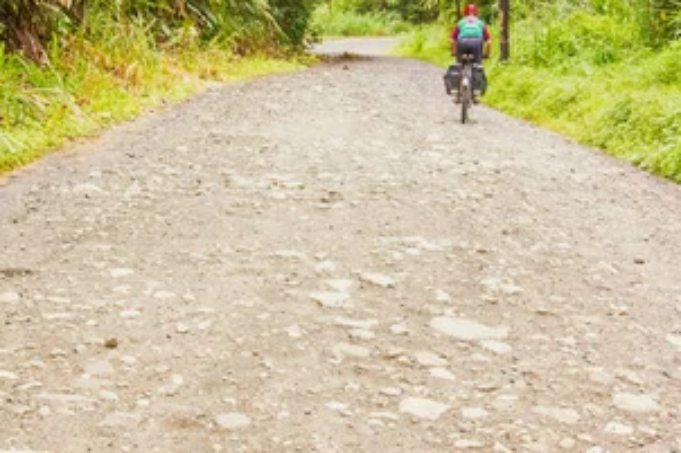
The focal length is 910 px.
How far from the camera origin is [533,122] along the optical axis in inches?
419

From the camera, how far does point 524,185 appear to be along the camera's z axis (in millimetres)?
5906

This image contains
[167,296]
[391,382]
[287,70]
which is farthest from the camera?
[287,70]

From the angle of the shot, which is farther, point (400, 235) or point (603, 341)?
point (400, 235)

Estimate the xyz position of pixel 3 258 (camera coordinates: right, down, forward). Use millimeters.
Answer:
(-1416, 130, 3877)

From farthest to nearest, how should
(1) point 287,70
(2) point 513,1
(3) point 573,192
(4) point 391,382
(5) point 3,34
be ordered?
(2) point 513,1 → (1) point 287,70 → (5) point 3,34 → (3) point 573,192 → (4) point 391,382

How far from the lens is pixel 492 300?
143 inches

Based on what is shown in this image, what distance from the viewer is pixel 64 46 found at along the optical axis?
800cm

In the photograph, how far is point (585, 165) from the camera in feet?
23.3

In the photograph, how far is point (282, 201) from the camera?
5107mm

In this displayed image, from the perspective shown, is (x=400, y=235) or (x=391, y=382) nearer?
(x=391, y=382)

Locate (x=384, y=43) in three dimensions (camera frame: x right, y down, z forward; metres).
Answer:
(1.80, -7.48, 37.00)

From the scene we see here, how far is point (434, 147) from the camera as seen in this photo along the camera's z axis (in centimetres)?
736

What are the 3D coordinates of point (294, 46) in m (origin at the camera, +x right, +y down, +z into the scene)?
(-1.04, -4.07, 20.40)

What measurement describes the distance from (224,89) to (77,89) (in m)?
3.52

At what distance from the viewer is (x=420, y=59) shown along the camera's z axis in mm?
26010

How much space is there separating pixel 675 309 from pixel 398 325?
118 centimetres

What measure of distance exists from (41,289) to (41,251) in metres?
0.53

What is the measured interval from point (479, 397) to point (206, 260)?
160 cm

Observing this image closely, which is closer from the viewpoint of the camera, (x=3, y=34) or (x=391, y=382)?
(x=391, y=382)

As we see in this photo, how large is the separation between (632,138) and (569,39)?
5.33 metres

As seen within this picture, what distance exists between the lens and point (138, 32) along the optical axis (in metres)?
9.77

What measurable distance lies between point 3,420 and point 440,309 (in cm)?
165
